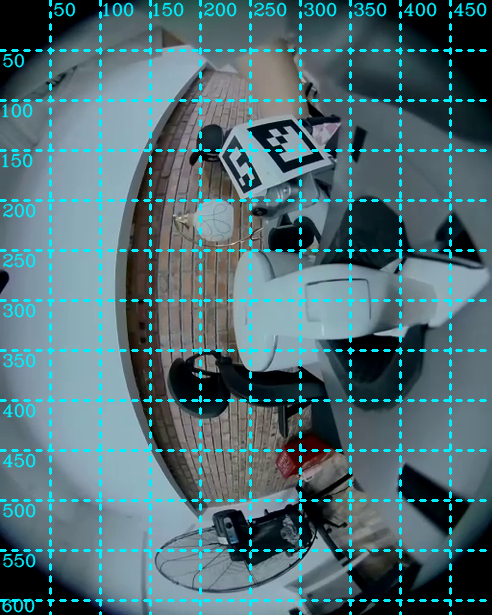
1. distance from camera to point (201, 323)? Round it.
0.70 m.
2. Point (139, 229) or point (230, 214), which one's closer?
Point (230, 214).
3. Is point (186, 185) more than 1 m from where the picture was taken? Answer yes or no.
No.
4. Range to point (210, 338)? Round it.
0.71 m.
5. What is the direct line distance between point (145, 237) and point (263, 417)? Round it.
1.26 m.
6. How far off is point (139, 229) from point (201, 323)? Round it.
0.57 m.
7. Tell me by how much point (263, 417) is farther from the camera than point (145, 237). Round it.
0.23 m.
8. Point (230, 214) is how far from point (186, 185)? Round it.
0.54 m.
